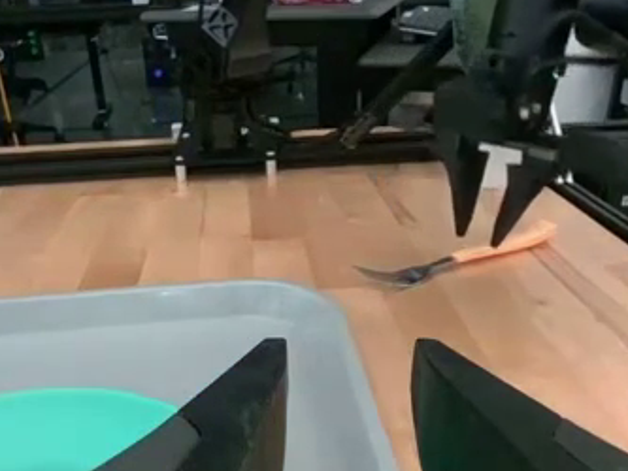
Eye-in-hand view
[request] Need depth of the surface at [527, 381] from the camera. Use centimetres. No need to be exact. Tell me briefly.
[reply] It's about 38 centimeters away.
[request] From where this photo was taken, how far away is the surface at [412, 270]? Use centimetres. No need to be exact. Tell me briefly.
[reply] 51 centimeters or so.
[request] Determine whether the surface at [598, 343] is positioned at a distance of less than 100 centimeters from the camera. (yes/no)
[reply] Yes
